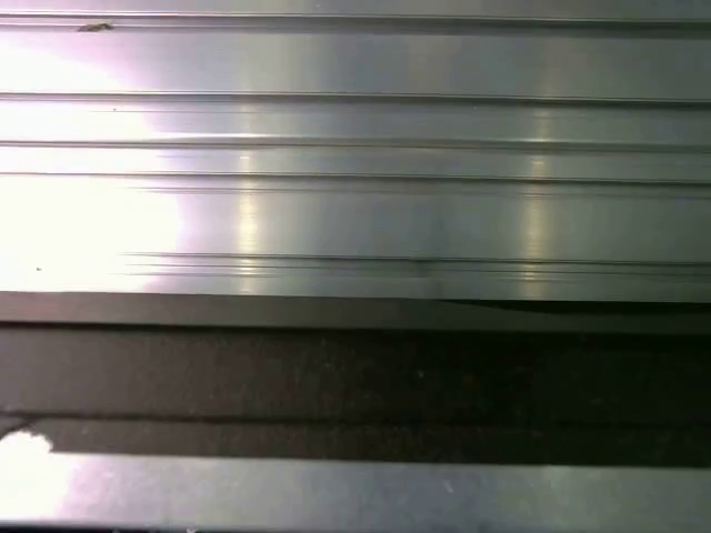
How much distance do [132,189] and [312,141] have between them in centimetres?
9.8

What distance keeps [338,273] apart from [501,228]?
0.091 meters

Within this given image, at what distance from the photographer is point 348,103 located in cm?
21.6

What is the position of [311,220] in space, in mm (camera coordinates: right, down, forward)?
(-22, -28, 234)

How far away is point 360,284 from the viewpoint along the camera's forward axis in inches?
9.61

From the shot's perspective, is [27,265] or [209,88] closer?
[209,88]

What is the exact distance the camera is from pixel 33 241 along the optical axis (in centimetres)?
24.2

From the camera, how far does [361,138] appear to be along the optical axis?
0.710 feet

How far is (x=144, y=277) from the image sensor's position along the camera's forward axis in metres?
0.244

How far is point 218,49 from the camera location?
0.217 metres

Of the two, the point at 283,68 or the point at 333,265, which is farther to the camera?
the point at 333,265

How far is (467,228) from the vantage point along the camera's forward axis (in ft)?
0.777

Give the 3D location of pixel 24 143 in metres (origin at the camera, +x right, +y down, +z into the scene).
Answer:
(-0.168, -0.066, 0.223)

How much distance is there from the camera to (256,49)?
21.6cm

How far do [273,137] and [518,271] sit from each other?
0.482 feet

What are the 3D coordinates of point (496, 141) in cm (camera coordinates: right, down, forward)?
(7.0, -6.5, 21.5)

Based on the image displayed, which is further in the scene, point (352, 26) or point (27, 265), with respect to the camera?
point (27, 265)

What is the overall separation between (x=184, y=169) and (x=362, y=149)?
3.54 inches

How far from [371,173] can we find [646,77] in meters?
0.142

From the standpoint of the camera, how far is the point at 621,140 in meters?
0.213

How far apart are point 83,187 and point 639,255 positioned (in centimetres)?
29.9
